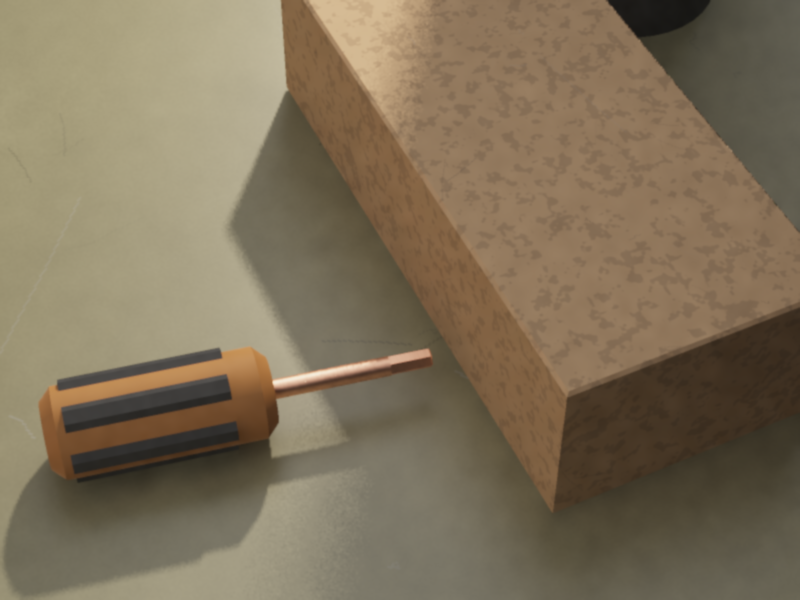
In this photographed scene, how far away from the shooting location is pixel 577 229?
39.1 centimetres

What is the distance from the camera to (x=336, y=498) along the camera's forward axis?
399mm

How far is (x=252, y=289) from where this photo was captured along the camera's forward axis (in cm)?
43.9

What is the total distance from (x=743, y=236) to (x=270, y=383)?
111 millimetres

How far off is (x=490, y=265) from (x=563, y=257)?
0.054ft

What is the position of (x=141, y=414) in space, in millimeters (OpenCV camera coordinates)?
(-57, 25, 388)

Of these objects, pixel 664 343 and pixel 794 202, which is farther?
pixel 794 202

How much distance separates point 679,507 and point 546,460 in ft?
0.114

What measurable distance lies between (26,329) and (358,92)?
0.329 feet

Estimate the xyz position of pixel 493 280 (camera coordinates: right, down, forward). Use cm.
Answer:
(2.0, -0.4, 38.2)

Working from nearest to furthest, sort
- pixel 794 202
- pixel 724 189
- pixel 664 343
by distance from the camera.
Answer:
pixel 664 343 → pixel 724 189 → pixel 794 202

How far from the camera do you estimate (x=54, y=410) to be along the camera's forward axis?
0.387m

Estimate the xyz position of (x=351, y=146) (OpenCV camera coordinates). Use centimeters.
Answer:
(-1.2, -3.9, 44.6)

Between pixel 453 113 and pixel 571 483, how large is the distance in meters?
0.092

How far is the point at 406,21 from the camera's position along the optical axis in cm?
43.6

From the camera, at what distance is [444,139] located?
1.343 feet

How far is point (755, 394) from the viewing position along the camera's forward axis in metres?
0.398

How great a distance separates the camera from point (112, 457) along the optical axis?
0.389 metres

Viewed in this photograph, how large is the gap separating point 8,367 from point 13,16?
129 mm

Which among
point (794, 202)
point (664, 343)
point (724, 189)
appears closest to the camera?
point (664, 343)

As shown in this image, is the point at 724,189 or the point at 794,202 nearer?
the point at 724,189

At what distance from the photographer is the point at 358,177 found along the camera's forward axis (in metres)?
0.450
